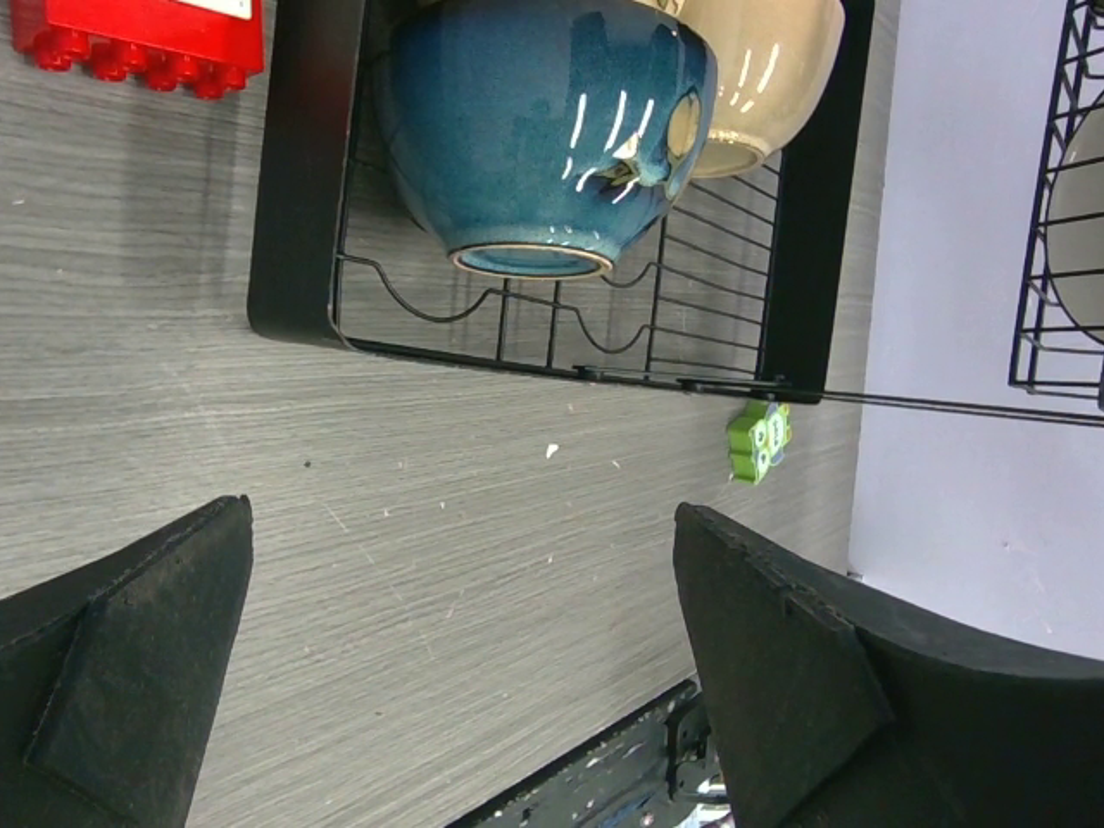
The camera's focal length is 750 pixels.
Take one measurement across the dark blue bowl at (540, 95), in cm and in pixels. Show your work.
Actual size ≈ 10.4 cm
Edge pixels: (385, 138), (704, 138)
Apparent size = 704 − 385 = 319 px
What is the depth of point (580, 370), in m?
0.41
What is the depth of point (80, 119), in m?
0.23
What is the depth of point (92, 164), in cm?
23.3
